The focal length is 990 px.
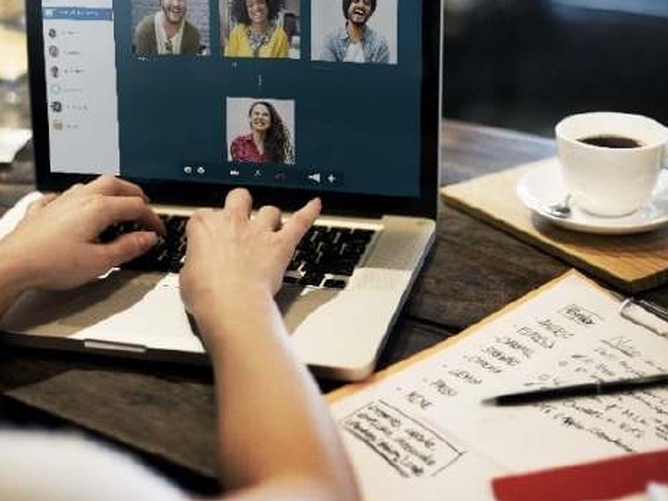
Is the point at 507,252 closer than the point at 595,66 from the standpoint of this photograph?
Yes

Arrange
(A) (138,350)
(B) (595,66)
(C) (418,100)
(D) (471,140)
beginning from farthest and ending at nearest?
(B) (595,66) → (D) (471,140) → (C) (418,100) → (A) (138,350)

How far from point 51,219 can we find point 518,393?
516 mm

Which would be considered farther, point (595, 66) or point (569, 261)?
point (595, 66)

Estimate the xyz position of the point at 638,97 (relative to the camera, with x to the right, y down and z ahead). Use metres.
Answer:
(1.12, -0.57, 3.70)

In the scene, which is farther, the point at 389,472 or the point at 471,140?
the point at 471,140

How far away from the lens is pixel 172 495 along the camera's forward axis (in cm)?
54

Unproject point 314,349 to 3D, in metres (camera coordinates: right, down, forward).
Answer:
(-0.02, 0.09, 0.91)

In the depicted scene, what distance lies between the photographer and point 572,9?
168 inches

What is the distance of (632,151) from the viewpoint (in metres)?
1.11

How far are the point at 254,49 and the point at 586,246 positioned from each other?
44 centimetres

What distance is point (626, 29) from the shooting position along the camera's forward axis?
13.4ft

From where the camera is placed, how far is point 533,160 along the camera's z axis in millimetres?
1409

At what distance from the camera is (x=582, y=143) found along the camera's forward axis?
3.77ft

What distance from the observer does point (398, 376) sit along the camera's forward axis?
904 mm

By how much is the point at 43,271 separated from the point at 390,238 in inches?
15.2

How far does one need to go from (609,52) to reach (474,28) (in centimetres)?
56

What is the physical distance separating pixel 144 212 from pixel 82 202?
0.07 metres

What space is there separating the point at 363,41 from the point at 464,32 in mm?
3159

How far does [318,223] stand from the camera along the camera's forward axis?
117cm

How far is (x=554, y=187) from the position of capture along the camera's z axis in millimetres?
1263

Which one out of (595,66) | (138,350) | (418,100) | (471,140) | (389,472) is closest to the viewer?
(389,472)

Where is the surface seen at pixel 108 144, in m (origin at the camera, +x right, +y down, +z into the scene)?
(-0.28, -0.13, 1.22)
